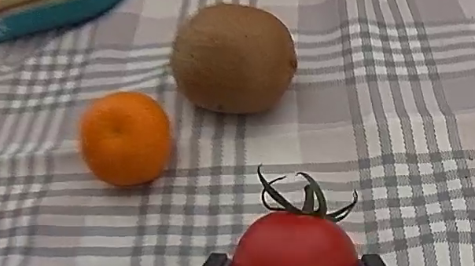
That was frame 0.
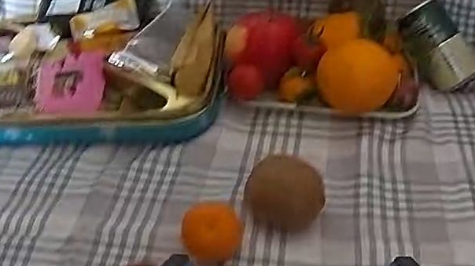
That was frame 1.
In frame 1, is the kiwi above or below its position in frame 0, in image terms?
below
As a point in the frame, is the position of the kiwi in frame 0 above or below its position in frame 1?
above
